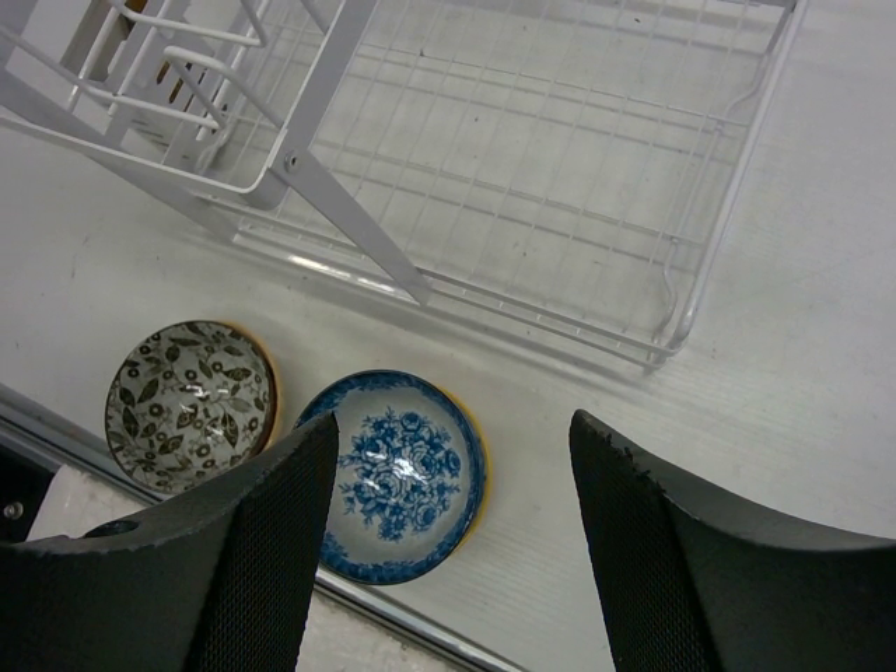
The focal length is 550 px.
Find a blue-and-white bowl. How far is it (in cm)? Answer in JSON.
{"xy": [409, 490], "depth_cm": 35.4}
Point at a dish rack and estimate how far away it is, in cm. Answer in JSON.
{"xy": [521, 168], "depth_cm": 42.3}
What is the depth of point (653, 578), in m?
0.086
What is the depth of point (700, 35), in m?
0.412
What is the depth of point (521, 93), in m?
0.435
